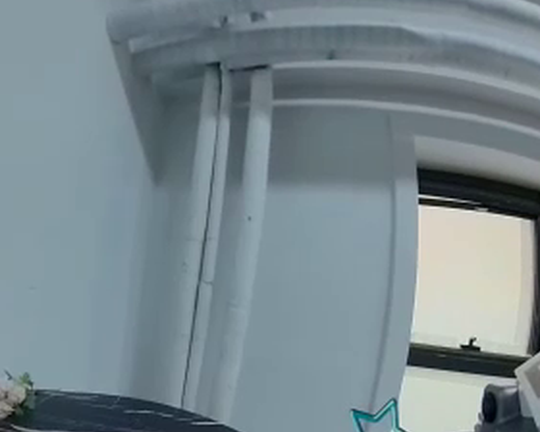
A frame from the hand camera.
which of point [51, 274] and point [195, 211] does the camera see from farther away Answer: Point [195, 211] is deeper.
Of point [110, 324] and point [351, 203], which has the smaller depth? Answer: Point [110, 324].
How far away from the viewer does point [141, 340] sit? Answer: I'd estimate 1165mm.
